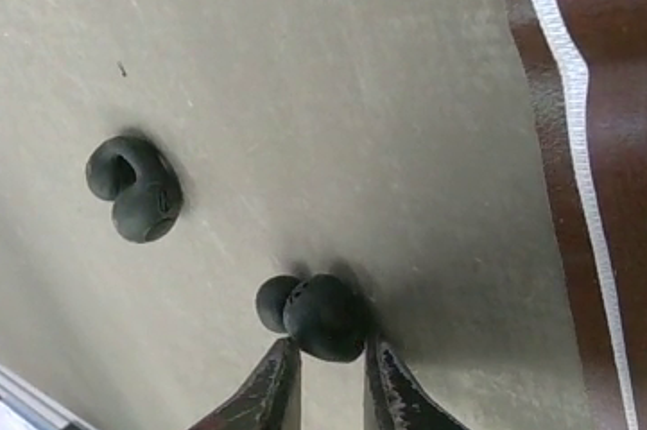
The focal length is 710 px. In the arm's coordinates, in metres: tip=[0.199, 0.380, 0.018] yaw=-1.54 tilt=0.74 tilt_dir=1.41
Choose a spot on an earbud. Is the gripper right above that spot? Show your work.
Earbud: at (314, 316)
Where the gripper would land: (335, 350)
Offset right in the image ≈ -0.002 m
Offset up in the image ≈ 0.012 m
Image right, in the arm's axes = (cos(yaw), sin(yaw)) = (cos(-1.54), sin(-1.54)) = (0.031, -1.000)
Image up, in the arm's axes = (-sin(yaw), cos(yaw)) = (1.000, 0.031)
Move = offset right × image right + offset up × image up = -0.002 × (0.031, -1.000) + 0.012 × (1.000, 0.031) = (0.012, 0.002) m
Target = tip + move = (0.199, 0.380) + (0.012, 0.002) = (0.211, 0.382) m
Length of the move = √(0.012² + 0.002²) = 0.012 m
Lined up (within 0.02 m)? 0.012 < 0.02, so yes
